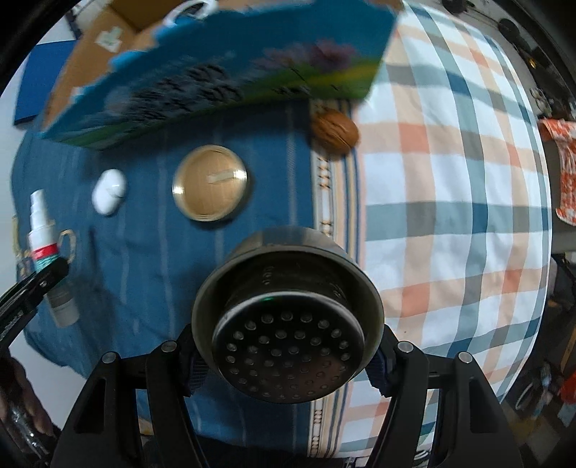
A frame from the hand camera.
**Quick one: depth of the checked cloth at <450, 216>?
(A) 0.16 m
(B) 0.27 m**
A

**Relative to the camera, is the walnut at <335, 133> nearer than the round metal strainer at <288, 324>?
(A) Yes
(B) No**
B

**Is the round gold tin at <210, 183> more than 0.34 m from where the picture was taken?
(A) Yes
(B) No**
B

**Could you estimate how far the small white earbud case at <109, 191> is from the camera?
(A) 0.39 m
(B) 0.19 m**
B

**Depth estimate for the surface at <280, 269>, please.
(A) 0.05 m
(B) 0.03 m
(C) 0.07 m**
C

**What's the camera's distance to the surface at <110, 142>?
(A) 1.01 m
(B) 0.33 m
(C) 0.57 m
(D) 0.19 m**
D

**In three-dimensional space, how far apart are the small white earbud case at <109, 191> and the checked cloth at <450, 216>?
(A) 1.38 m
(B) 2.75 m
(C) 0.35 m
(D) 0.69 m**
C

